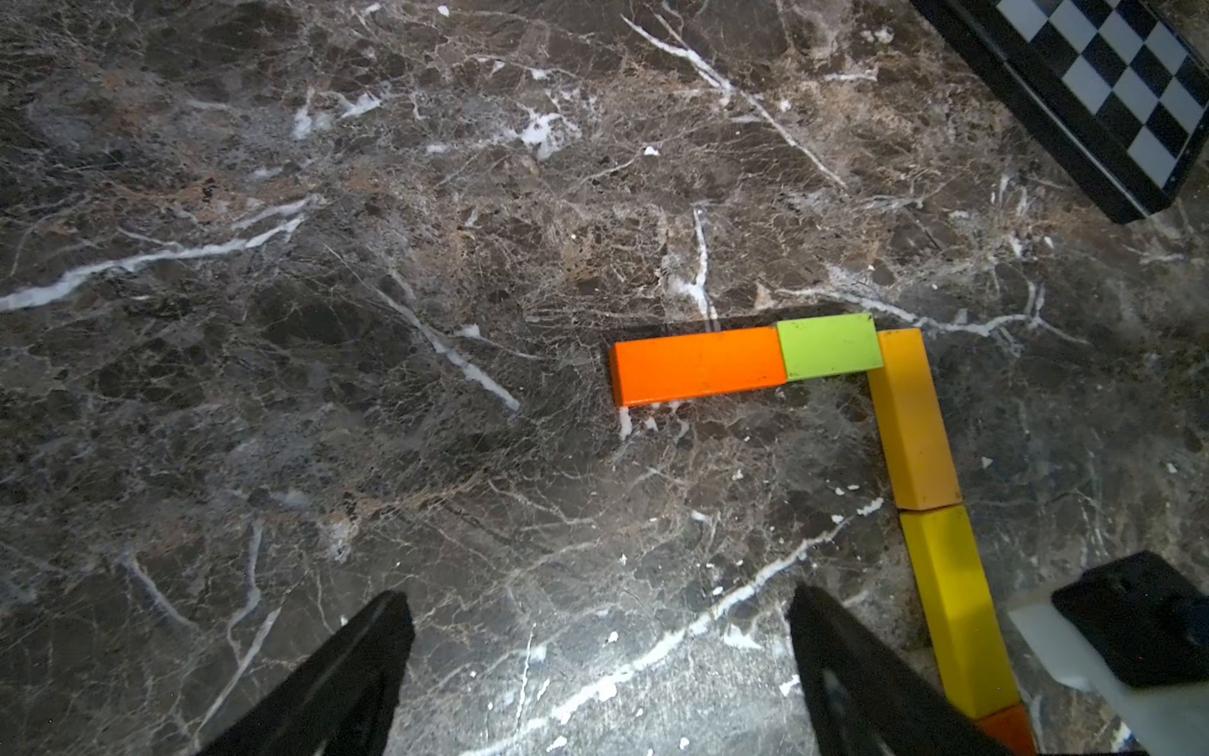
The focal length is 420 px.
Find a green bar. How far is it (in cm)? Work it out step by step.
Position in the image: (827, 347)
Edge pixels: (825, 317), (833, 374)
Size in pixels = sqrt((833 - 825)^2 + (374 - 317)^2) = 58 px
True size ≈ 2.9 cm
Distance = focal length * true size / size in pixels = 420 * 2.9 / 58 = 21.0 cm
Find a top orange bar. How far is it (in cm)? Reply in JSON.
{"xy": [696, 364], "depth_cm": 21.0}
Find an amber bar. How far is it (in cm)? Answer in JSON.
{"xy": [913, 418], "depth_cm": 22.8}
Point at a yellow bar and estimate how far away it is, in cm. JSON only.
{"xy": [953, 602], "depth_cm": 21.3}
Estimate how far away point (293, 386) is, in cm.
18.6
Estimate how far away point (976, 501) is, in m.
0.24
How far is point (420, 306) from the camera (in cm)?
20.3
